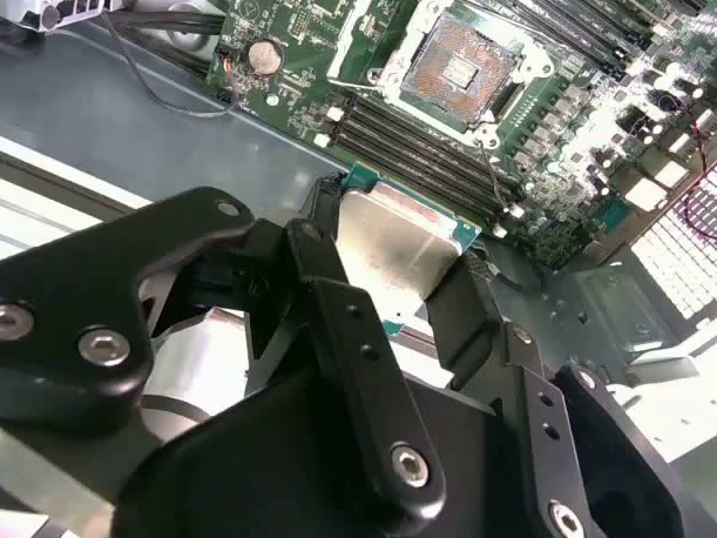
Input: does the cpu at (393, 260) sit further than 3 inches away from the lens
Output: Yes.
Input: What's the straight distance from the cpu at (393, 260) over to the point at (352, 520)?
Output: Approx. 3.7 inches.
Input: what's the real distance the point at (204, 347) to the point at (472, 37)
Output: Approx. 13.4 inches.
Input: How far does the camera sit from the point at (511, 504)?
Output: Approx. 2.9 inches.
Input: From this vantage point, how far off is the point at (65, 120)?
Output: Approx. 8.8 inches.
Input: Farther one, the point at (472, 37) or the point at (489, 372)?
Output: The point at (472, 37).
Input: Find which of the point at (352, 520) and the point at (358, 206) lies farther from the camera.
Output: The point at (358, 206).
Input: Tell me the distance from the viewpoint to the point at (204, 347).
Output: Approx. 17.2 inches.
